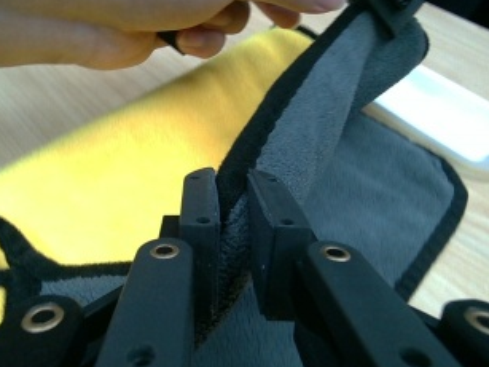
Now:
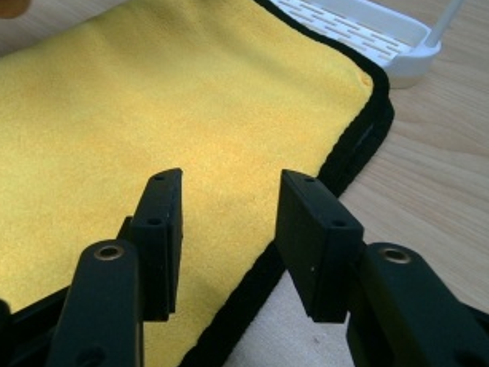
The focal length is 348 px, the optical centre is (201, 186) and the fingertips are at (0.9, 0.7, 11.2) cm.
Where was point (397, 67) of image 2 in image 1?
[487, 162]
